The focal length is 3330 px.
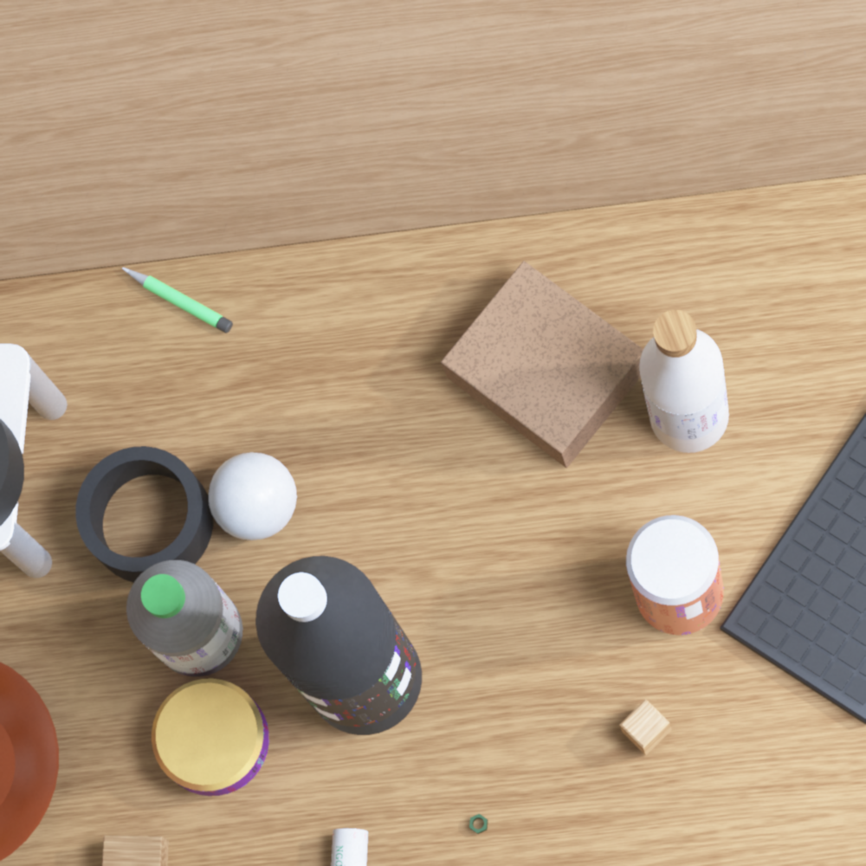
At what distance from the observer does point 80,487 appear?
253.4 centimetres

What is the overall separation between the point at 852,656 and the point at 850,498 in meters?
0.121

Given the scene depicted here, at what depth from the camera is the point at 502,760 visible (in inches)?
98.12

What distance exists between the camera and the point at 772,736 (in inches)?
97.36

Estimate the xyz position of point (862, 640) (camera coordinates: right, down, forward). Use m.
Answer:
(0.318, 0.154, 2.466)

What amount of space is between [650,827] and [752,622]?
6.70 inches

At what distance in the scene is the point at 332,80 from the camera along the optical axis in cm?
363.0

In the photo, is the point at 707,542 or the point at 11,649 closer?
the point at 707,542

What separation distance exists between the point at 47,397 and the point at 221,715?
0.282m

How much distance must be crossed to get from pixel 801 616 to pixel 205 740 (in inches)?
17.86

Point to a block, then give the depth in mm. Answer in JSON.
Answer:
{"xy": [645, 727], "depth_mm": 2449}

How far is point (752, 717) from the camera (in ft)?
8.131

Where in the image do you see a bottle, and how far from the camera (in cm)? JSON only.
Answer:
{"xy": [339, 644], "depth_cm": 226.4}

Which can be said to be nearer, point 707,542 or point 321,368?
point 707,542

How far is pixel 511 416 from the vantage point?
98.87 inches

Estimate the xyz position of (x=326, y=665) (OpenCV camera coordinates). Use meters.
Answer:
(-0.072, 0.159, 2.274)

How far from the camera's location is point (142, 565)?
251.3 cm

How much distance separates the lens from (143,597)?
240.9 centimetres
